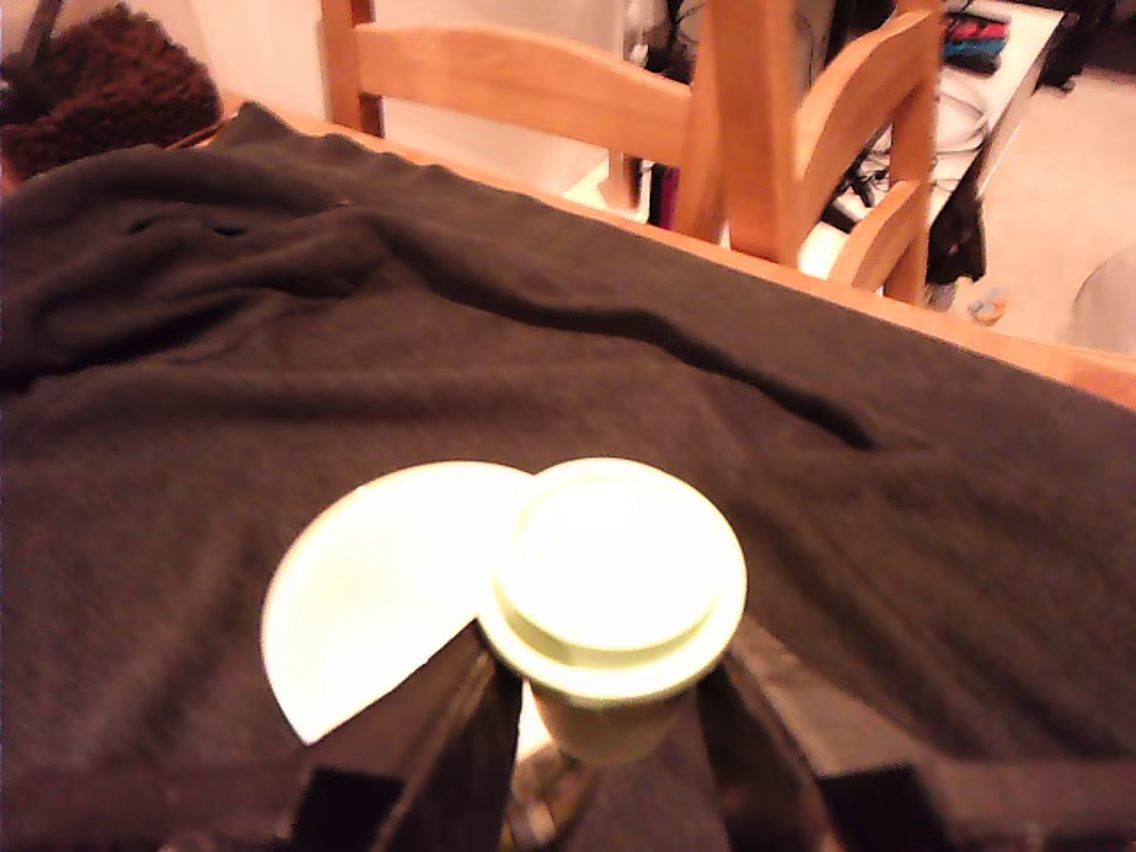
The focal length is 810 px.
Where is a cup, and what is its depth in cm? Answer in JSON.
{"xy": [616, 593], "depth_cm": 10.0}
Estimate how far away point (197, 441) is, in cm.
35.2
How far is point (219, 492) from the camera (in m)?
0.337
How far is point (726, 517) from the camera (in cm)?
31.5
